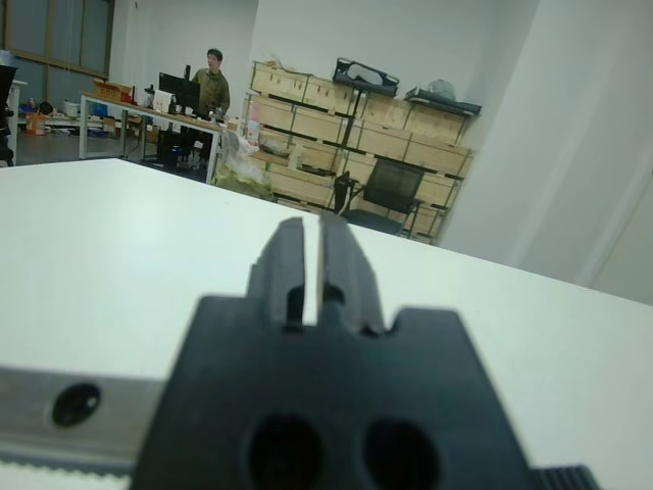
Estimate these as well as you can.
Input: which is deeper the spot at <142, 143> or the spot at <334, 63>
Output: spot at <142, 143>
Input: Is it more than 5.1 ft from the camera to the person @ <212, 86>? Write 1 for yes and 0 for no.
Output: 1
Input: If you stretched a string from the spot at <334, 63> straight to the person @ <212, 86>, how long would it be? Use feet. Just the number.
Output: 4
